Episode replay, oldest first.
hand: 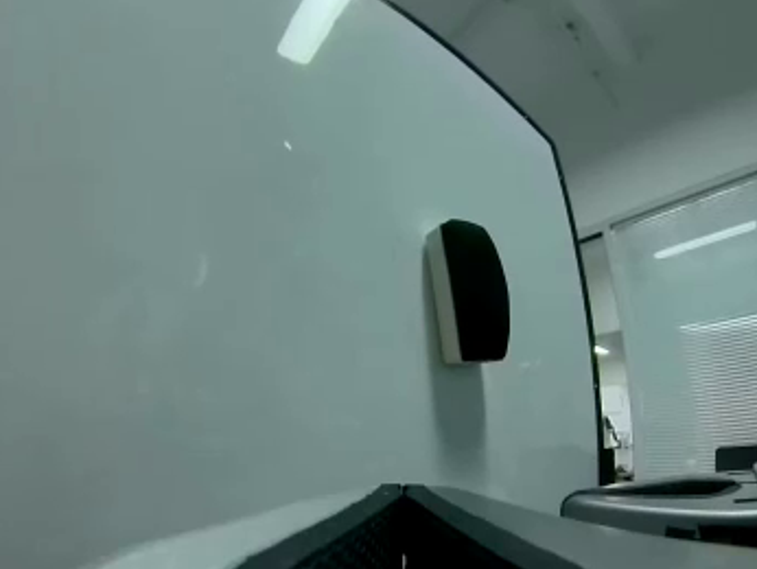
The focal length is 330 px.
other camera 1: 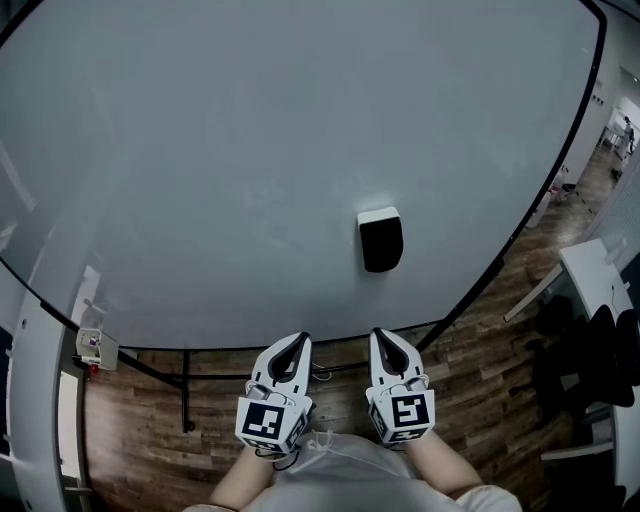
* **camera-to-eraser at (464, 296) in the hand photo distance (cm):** 23.8
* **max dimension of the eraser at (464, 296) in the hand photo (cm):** 10.8
